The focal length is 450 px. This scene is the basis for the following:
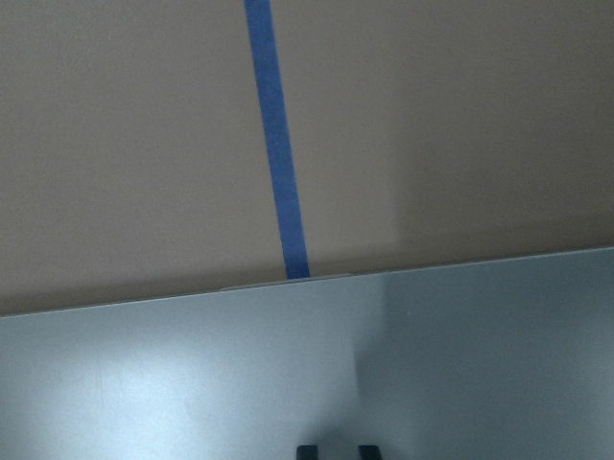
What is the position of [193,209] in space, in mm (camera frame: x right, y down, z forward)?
(-48, -10, 189)

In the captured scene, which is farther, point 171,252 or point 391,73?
point 171,252

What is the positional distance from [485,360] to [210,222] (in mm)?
124

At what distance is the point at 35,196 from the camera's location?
0.20 meters

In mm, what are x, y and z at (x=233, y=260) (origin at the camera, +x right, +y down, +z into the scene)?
(-31, 12, 190)

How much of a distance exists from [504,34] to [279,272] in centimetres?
12.6

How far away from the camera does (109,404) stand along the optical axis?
0.19 meters

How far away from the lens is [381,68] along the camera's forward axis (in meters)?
0.17

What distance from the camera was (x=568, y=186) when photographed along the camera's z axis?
6.72 inches

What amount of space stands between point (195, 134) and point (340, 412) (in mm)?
129

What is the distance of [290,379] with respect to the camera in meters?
0.18

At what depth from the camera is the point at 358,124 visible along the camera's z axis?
176 mm

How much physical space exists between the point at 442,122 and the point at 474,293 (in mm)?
67

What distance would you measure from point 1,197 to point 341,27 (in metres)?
0.16

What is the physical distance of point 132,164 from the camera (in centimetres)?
18.8

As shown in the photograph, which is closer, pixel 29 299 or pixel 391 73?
pixel 391 73

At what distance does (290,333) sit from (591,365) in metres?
0.12

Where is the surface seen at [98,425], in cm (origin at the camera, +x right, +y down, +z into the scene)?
(-9.1, 8.5, 19.3)

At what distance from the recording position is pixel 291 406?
0.608 feet

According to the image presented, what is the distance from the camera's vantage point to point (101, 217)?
19.4 centimetres
